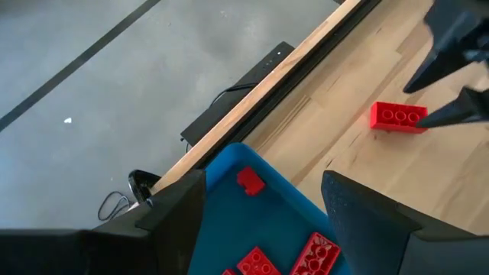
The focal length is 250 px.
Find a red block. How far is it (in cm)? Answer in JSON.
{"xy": [394, 117], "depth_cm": 32.2}
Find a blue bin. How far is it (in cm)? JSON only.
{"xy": [270, 221], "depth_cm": 31.6}
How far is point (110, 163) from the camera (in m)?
1.31
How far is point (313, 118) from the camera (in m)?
0.35
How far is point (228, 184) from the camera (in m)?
0.33
